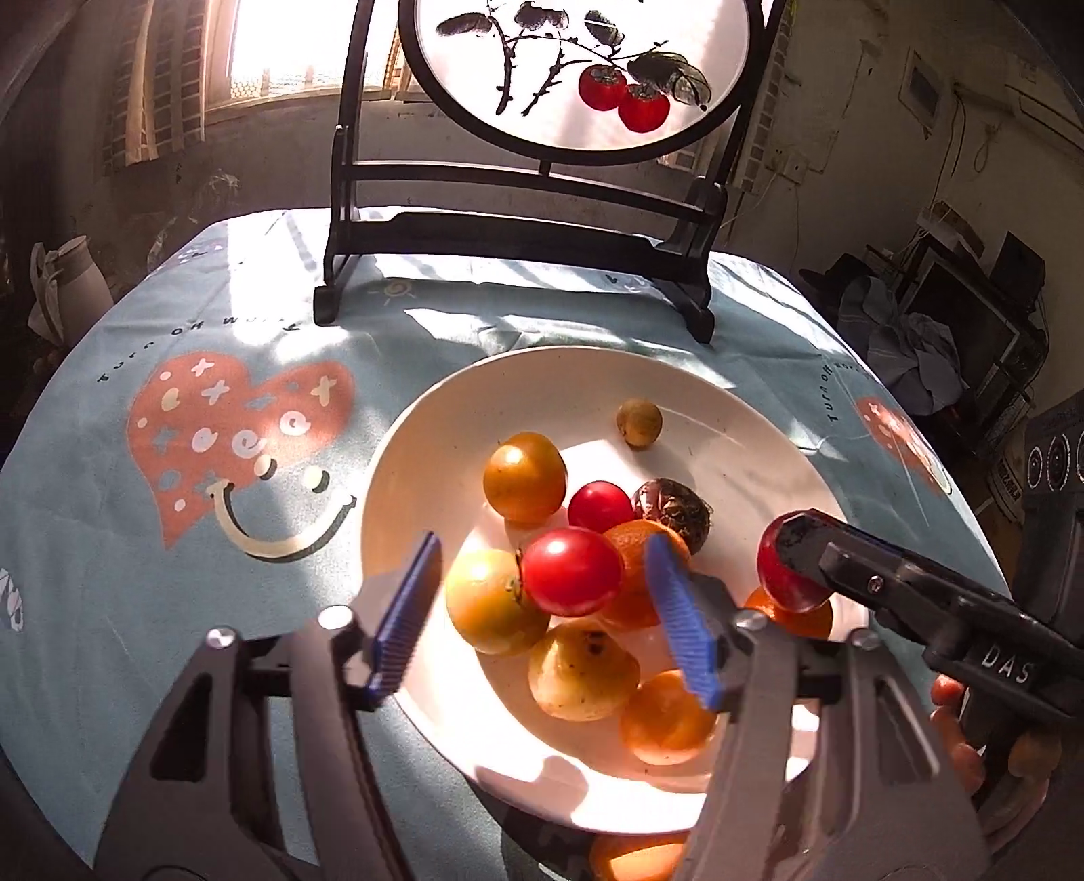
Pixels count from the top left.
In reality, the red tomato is 3.4 centimeters wide.
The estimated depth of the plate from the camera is 25.0 centimeters.
